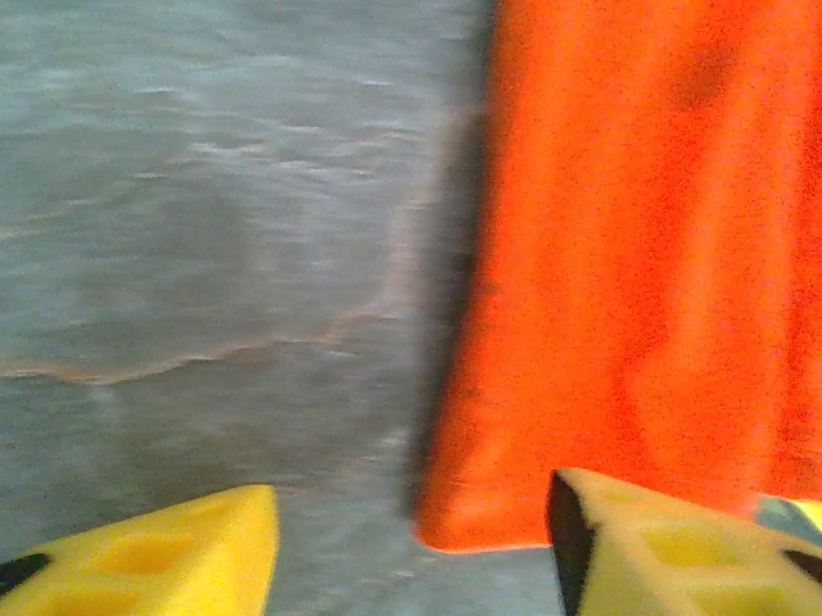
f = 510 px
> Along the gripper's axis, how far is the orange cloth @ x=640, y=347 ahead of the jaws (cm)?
4.3 centimeters
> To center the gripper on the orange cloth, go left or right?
Right
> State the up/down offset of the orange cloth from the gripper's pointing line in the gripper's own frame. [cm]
Up: 0.7 centimeters
